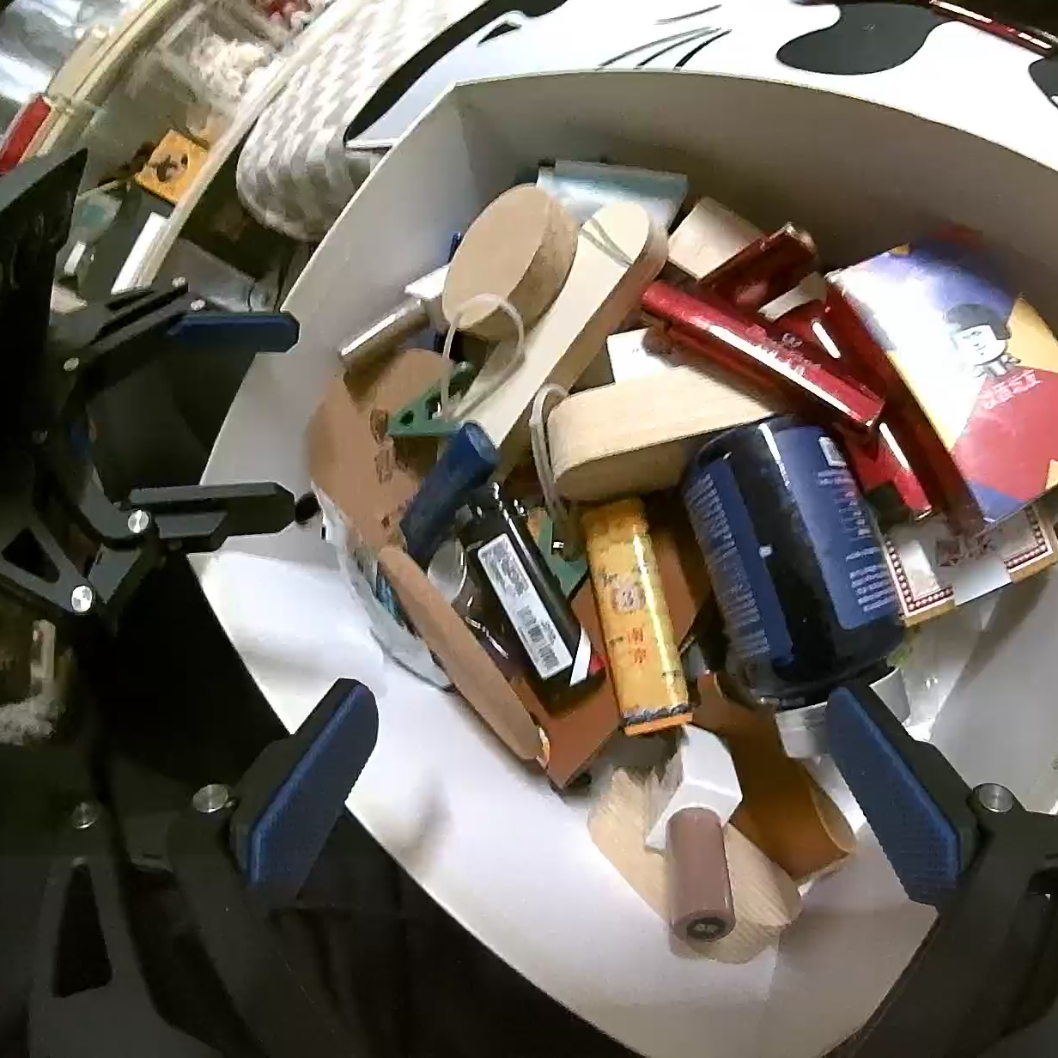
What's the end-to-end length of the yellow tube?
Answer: 78 mm.
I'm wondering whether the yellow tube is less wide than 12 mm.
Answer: No.
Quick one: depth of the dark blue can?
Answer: 128 mm.
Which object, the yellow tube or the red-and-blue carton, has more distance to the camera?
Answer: The yellow tube.
